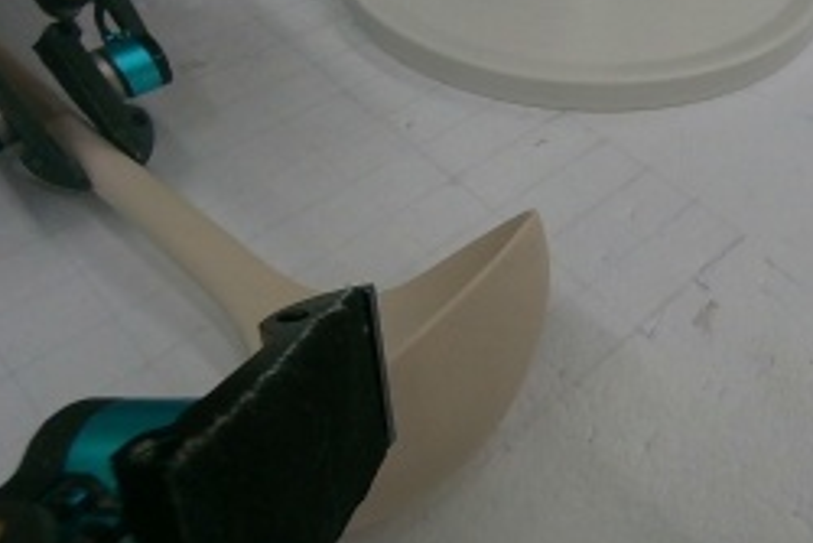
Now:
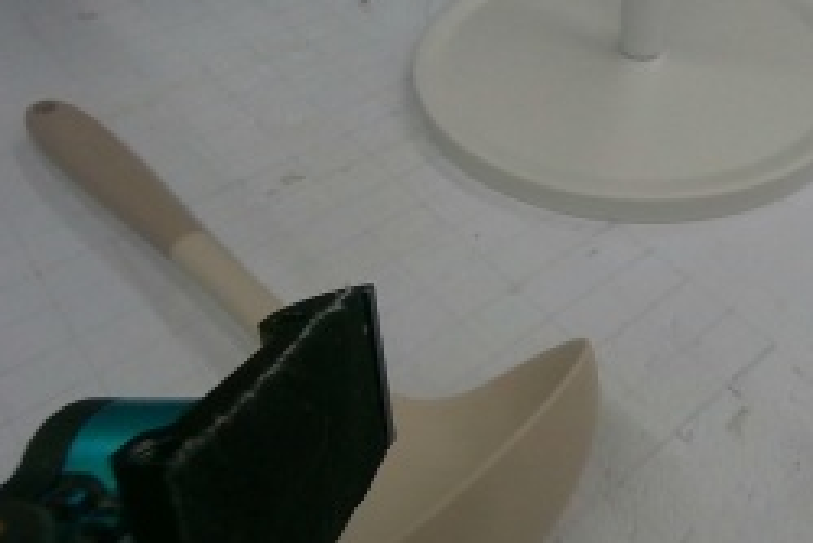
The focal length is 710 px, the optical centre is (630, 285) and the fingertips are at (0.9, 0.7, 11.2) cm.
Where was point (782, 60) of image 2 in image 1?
out of view
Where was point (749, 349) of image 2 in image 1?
[716, 241]
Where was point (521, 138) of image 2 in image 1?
[458, 19]
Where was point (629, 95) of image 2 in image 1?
out of view
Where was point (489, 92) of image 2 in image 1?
out of view
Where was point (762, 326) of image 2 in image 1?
[730, 217]
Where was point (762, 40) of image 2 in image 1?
out of view
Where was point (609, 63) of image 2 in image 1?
out of view
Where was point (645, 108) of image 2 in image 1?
out of view
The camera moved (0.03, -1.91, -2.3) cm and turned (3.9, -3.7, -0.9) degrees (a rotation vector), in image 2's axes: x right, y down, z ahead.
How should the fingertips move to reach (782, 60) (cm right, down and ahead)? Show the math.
Same point in image 1: out of view, so can't triangulate
Depth ≈ 32.7 cm
Right of the camera = (x - centre x) × depth / focal length = (782 - 630) × 32.7 / 710 = 7.0 cm
Down from the camera = (y - centre y) × depth / focal length = (60 - 285) × 32.7 / 710 = -10.4 cm
From the fingertips = (right, down, depth) - fingertips = (7.0, -10.4, 32.7) - (0.9, 0.7, 11.2) = (6.1, -11.1, 21.5) cm
Would the fingertips close on that exact spot? no
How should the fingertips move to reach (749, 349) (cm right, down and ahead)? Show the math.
Same point in image 1: (716, 241)
Lens distortion: small
Corrected for the turn = (716, 241) rotated by (-3.9, 3.7, 0.9) degrees = (763, 291)
Parallax in y = 291 - 349 = -58 px
Pixels from centre = 291 - 285 = 6 px
Depth = (focal length × move down - pixels from centre × move ahead) / parallax = (710 × (-1.91) - 6 × (-2.3)) / (-58) = (-1356.1 - (-13.8)) / (-58) = -1342.3 / (-58) = 23.1 cm
Right of the camera = (x - centre x) × depth / focal length = (749 - 630) × 23.1 / 710 = 3.9 cm
Down from the camera = (y - centre y) × depth / focal length = (349 - 285) × 23.1 / 710 = 2.1 cm
From the fingertips = (right, down, depth) - fingertips = (3.9, 2.1, 23.1) - (0.9, 0.7, 11.2) = (3.0, 1.4, 11.9) cm
Would the fingertips close on that exact spot? no
